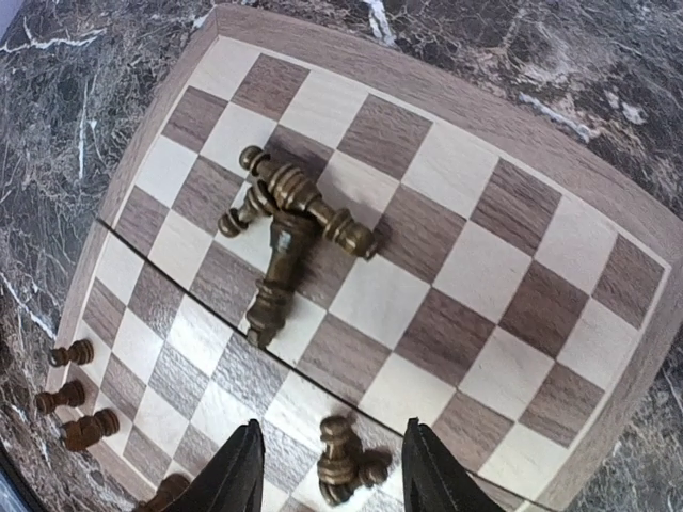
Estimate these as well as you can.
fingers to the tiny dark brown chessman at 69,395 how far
18.1 centimetres
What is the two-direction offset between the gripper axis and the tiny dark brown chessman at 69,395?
16.0 centimetres left, 6.3 centimetres down
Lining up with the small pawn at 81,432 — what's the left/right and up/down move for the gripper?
13.4 centimetres left, 6.1 centimetres down
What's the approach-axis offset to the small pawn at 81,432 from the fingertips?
3.1 centimetres
